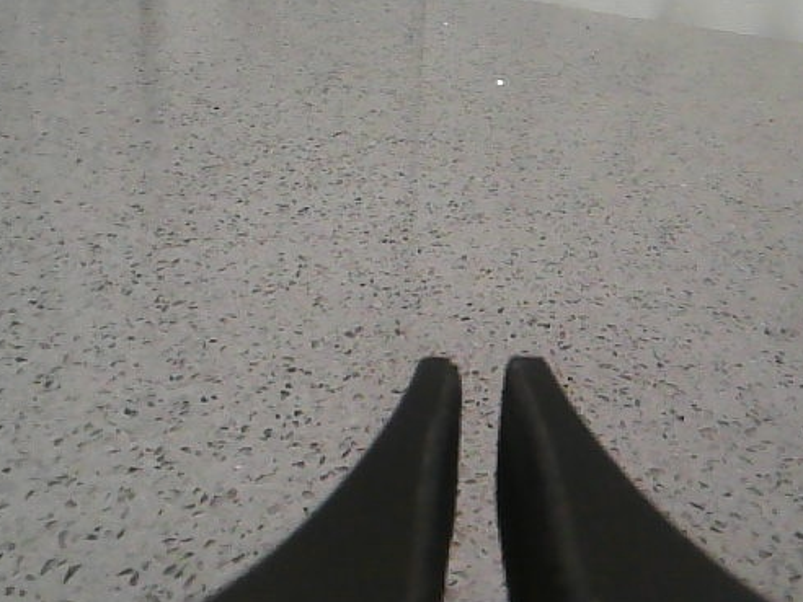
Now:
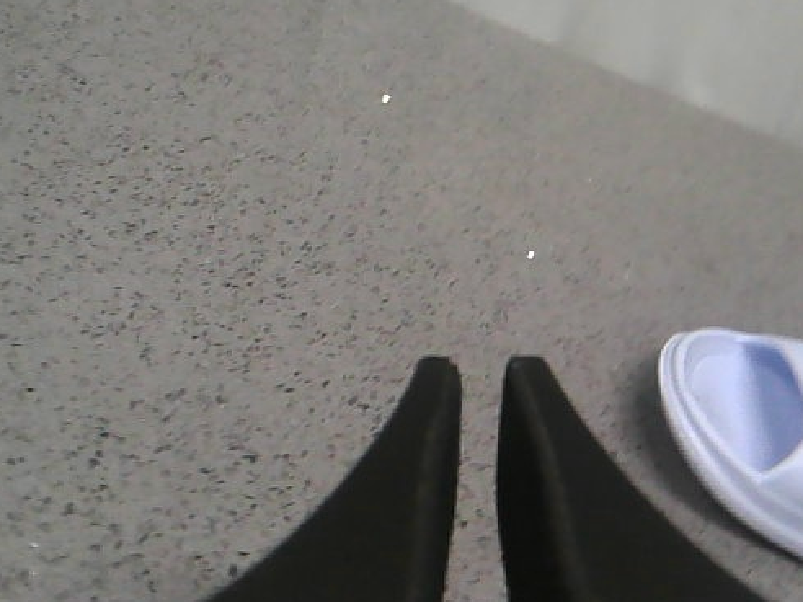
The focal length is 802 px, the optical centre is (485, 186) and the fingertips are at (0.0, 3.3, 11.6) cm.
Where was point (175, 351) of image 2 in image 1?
[346, 297]
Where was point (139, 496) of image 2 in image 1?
[335, 418]
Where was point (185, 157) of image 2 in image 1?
[321, 150]
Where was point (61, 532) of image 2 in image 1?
[263, 454]
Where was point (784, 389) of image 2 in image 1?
out of view
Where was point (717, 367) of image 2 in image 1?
out of view
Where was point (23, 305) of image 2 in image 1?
[195, 277]
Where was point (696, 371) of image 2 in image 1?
out of view
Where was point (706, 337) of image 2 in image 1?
out of view
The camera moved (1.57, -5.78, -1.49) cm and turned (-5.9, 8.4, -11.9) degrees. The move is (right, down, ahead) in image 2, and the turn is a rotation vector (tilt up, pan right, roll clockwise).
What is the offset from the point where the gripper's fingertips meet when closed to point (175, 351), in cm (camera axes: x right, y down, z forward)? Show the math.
Same point in image 1: (346, 297)
Lens distortion: small
Corrected for the turn = (346, 297) rotated by (5.9, -8.4, 11.9) degrees = (211, 172)
Disparity in y = 172 − 351 = -179 px
Pixels from centre = 172 − 186 = -14 px
Depth = (focal length × move down − pixels from centre × move ahead) / disparity = (802 × (-5.78) − (-14) × (-1.49)) / (-179) = (-4635.56 − 20.86) / (-179) = -4656.42 / (-179) = 26.0 cm
Right of the camera = (x − centre x) × depth / focal length = (175 − 485) × 26.0 / 802 = -10.0 cm
Down from the camera = (y − centre y) × depth / focal length = (351 − 186) × 26.0 / 802 = 5.3 cm
From the fingertips = (right, down, depth) − fingertips = (-10.0, 5.3, 26.0) − (0.0, 3.3, 11.6) = (-10.0, 2.0, 14.4) cm
Would closing now pinch that exact spot? no
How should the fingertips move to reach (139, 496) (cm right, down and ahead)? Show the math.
Same point in image 1: (335, 418)
Lens distortion: small
Corrected for the turn = (335, 418) rotated by (5.9, -8.4, 11.9) degrees = (177, 291)
Disparity in y = 291 − 496 = -205 px
Pixels from centre = 291 − 186 = 105 px
Depth = (focal length × move down − pixels from centre × move ahead) / disparity = (802 × (-5.78) − 105 × (-1.49)) / (-205) = (-4635.56 − (-156.45)) / (-205) = -4479.11 / (-205) = 21.8 cm
Right of the camera ≈ -9.3 cm
Down from the camera ≈ 8.4 cm
From the fingertips = (right, down, depth) − fingertips = (-9.3, 8.4, 21.8) − (0.0, 3.3, 11.6) = (-9.3, 5.1, 10.2) cm
Would closing now pinch that exact spot? no
